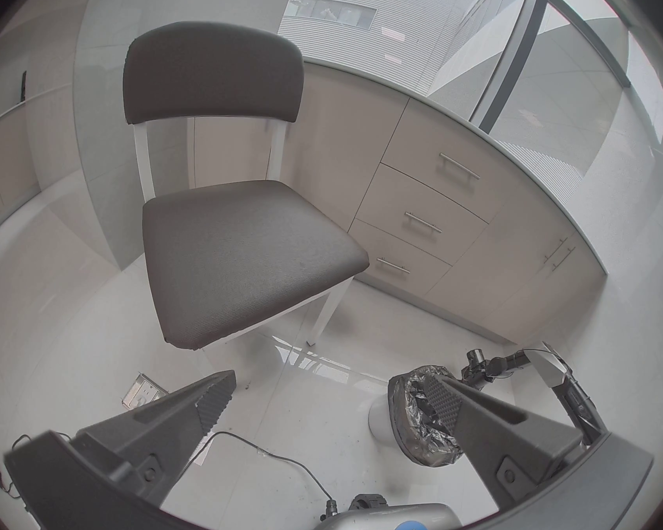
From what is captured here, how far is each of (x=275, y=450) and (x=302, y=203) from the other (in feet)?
2.203

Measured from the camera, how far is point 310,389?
1.915ft

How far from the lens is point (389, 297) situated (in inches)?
39.89

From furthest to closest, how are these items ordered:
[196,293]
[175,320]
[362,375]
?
[362,375] → [196,293] → [175,320]

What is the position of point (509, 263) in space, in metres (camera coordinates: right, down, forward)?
(0.741, -0.016, 0.682)

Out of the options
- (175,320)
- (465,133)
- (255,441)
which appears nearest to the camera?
(175,320)

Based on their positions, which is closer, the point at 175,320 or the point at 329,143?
the point at 175,320

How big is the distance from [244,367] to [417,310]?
2.862 ft

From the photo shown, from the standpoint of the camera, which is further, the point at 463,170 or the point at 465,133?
the point at 463,170

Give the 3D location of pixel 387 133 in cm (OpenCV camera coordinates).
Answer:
(17.2, -40.6, 55.5)

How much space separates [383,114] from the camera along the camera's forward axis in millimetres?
522

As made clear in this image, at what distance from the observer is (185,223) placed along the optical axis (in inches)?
12.11

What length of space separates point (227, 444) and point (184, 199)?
2.044ft

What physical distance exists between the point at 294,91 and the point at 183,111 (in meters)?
0.261

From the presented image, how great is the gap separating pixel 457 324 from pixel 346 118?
3.775 ft

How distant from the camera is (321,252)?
362 mm

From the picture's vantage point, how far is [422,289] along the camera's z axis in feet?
2.915

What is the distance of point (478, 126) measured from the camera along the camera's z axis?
74.5cm

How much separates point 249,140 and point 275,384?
84.8 centimetres

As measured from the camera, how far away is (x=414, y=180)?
0.621 m

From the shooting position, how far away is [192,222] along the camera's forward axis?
316 millimetres

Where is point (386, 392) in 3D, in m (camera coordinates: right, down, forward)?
(0.204, 0.463, 0.649)

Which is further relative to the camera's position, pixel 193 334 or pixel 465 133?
pixel 465 133
